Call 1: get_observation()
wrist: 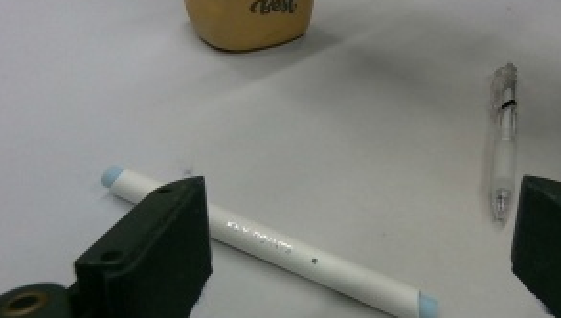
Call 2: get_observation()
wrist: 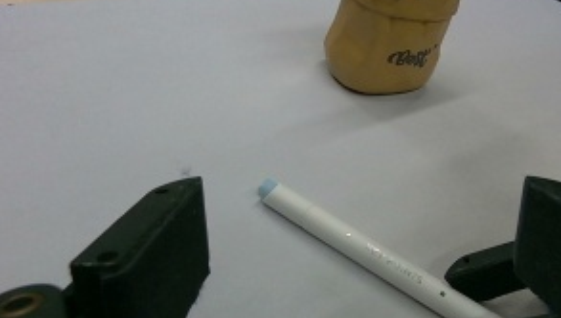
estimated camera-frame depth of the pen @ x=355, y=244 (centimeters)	18.5
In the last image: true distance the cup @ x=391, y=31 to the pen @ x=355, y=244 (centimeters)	14.8
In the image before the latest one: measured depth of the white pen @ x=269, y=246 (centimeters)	16.4
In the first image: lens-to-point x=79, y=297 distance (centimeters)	6.8
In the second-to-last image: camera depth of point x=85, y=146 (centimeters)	21.1
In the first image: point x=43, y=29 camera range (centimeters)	28.4
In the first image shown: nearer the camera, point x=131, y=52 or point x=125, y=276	point x=125, y=276
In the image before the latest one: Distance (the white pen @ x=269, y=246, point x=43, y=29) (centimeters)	22.1
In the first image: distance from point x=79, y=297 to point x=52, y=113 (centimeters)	18.5
